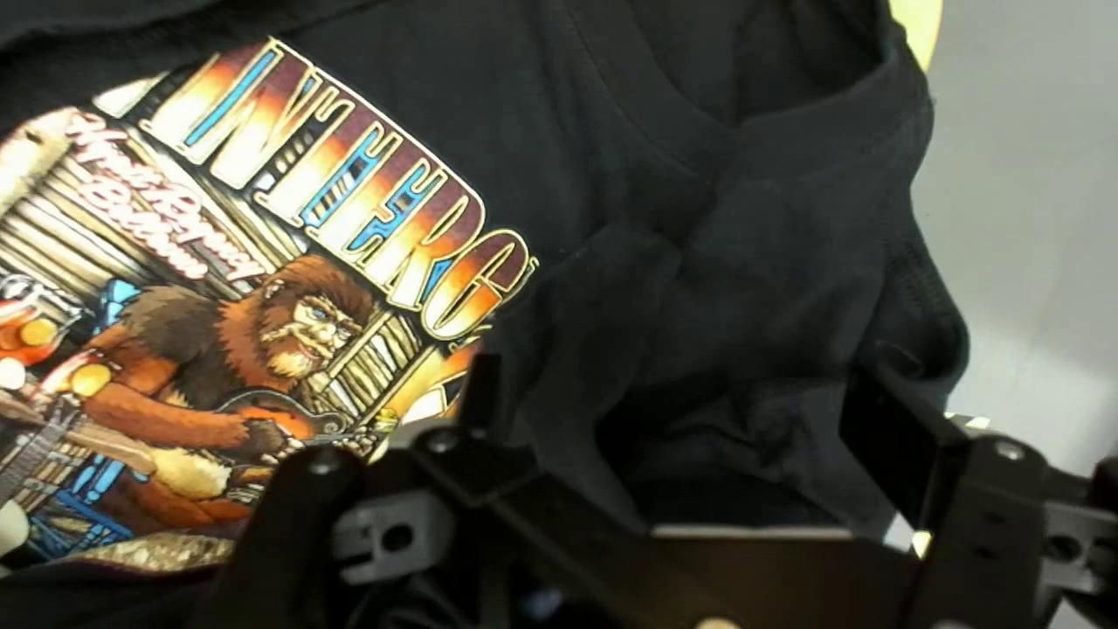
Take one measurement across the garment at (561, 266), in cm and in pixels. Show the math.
Physical span ≈ 32.5 cm
Opposite edges: (51, 293), (922, 247)
Span in pixels = √((922 - 51)² + (293 - 247)²) = 872 px
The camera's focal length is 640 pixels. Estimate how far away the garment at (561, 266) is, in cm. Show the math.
Distance = focal length × physical span / span in pixels = 640 × 32.5 / 872 = 23.9 cm
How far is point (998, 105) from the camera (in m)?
1.334
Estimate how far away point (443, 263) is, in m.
0.246
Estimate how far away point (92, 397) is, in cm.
23.4
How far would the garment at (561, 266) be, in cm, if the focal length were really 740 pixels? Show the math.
Distance = focal length × physical span / span in pixels = 740 × 32.5 / 872 = 27.6 cm
